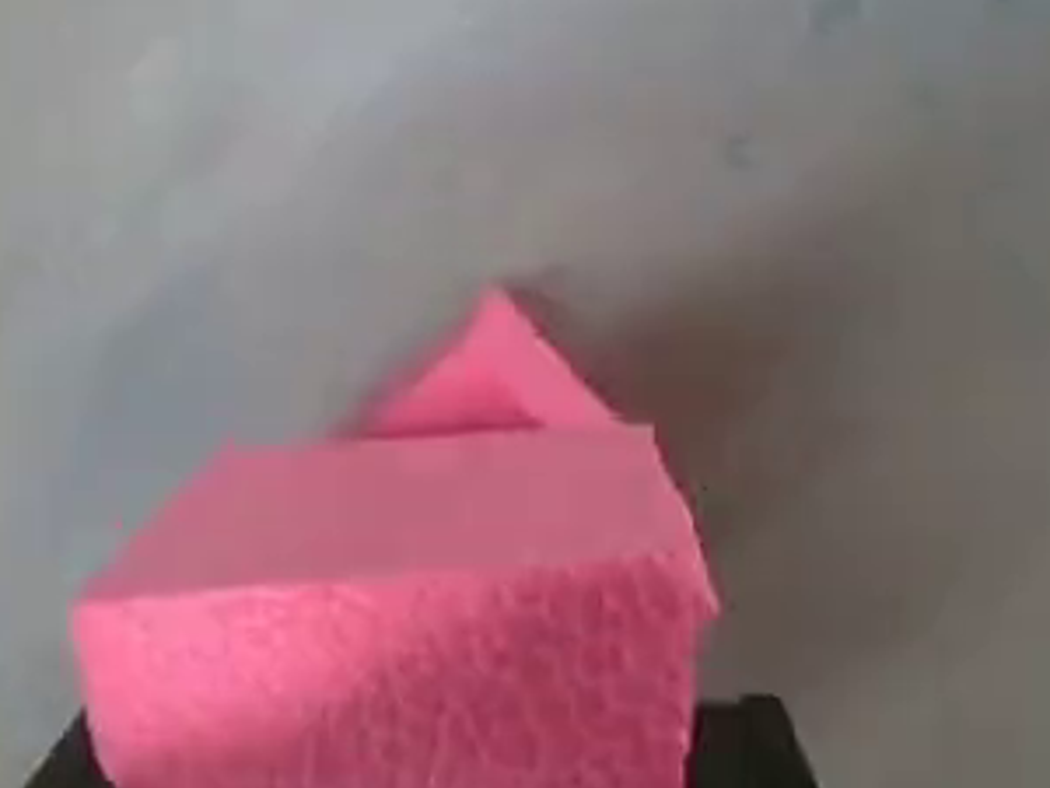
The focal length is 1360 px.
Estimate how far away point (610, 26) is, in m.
0.26
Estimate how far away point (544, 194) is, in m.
0.26
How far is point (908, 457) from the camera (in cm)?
26.7
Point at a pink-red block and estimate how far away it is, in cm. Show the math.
Location: (386, 670)
Opposite edges: (94, 733), (692, 701)
Apparent span = sqrt((692 - 94)^2 + (733 - 701)^2) = 599 px
True span ≈ 5.2 cm
Depth = focal length * true span / apparent span = 1360 * 5.2 / 599 = 11.8 cm
